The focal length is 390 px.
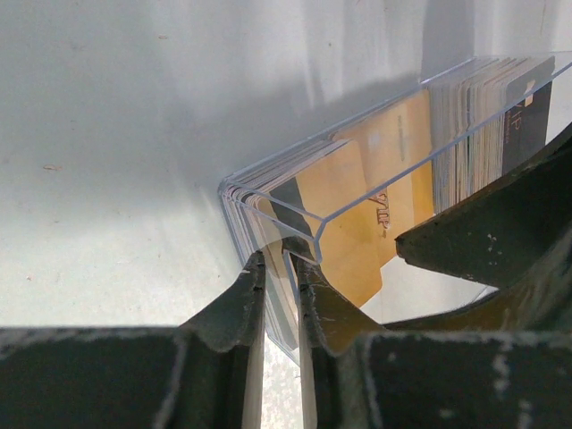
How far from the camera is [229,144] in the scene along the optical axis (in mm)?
152

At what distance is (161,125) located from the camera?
134 millimetres

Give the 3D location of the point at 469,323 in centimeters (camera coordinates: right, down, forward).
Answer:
(4.1, 2.4, 8.5)

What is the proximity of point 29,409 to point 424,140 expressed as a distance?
0.216m

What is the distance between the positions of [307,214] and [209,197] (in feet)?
0.129

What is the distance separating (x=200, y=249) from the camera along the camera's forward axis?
158 mm

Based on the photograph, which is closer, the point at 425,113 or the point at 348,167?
the point at 348,167

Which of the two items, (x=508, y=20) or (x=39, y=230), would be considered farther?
(x=508, y=20)

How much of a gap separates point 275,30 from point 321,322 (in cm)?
11.8

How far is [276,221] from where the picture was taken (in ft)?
0.469

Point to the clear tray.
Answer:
(442, 99)

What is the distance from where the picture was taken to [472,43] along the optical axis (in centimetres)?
23.3

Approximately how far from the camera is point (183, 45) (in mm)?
131

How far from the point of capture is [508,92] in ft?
0.628

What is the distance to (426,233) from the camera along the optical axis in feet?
0.542

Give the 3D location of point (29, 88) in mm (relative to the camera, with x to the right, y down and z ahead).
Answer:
(-73, -36, 109)

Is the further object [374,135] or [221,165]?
[374,135]

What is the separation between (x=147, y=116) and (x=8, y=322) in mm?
80
